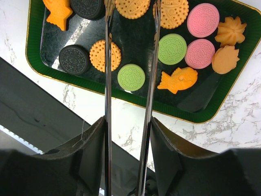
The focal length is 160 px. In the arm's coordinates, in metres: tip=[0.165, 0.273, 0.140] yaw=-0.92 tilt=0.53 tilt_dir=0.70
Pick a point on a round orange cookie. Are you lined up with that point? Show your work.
Round orange cookie: pixel (132, 6)
Where the gripper would land: (130, 86)
Error right in the picture ≈ 0.004 m
Error up in the picture ≈ 0.115 m
Picture right, in the arm's axes = (cos(yaw), sin(yaw)) = (cos(-0.92), sin(-0.92)) = (0.606, -0.796)
Picture up, in the arm's axes = (-sin(yaw), cos(yaw)) = (0.796, 0.606)
Move = error right × picture right + error up × picture up = 0.004 × (0.606, -0.796) + 0.115 × (0.796, 0.606) = (0.094, 0.067) m
Goal = tip + move = (0.165, 0.273) + (0.094, 0.067) = (0.259, 0.340) m
Length of the move = √(0.094² + 0.067²) = 0.115 m
Lined up (within 0.02 m)? 0.115 ≥ 0.02, so no
